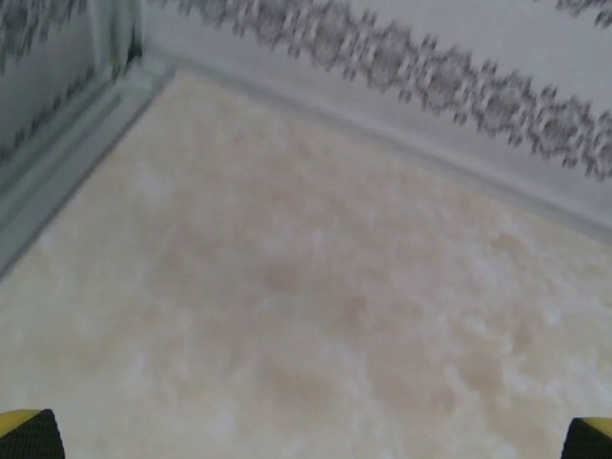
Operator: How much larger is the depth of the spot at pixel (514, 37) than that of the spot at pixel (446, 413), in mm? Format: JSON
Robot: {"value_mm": 84}
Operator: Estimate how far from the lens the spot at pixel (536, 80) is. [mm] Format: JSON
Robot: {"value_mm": 472}
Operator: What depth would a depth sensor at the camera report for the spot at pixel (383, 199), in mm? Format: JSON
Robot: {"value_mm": 487}
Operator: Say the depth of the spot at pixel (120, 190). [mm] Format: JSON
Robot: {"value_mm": 426}
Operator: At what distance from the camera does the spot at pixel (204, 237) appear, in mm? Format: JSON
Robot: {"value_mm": 416}
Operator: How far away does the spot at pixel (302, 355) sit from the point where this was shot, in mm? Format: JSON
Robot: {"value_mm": 371}
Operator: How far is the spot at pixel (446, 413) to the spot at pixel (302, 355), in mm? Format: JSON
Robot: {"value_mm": 113}
